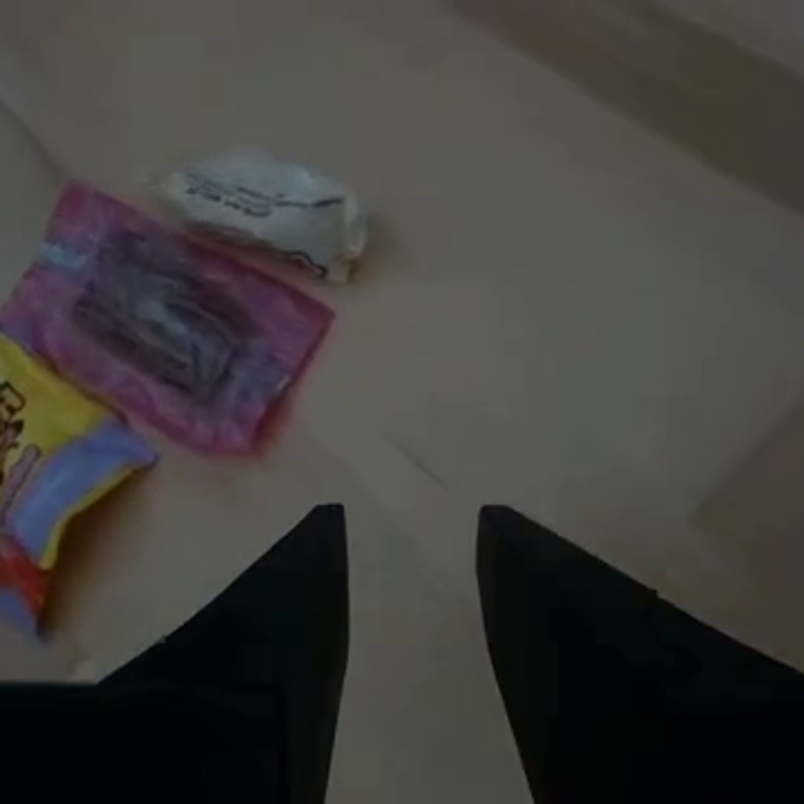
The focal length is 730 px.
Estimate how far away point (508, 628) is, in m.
0.089
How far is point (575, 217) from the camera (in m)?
0.178
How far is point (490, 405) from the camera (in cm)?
17.7
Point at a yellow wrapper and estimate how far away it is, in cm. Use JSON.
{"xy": [34, 450], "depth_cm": 20.6}
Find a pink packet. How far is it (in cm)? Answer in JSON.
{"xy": [161, 324], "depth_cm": 21.6}
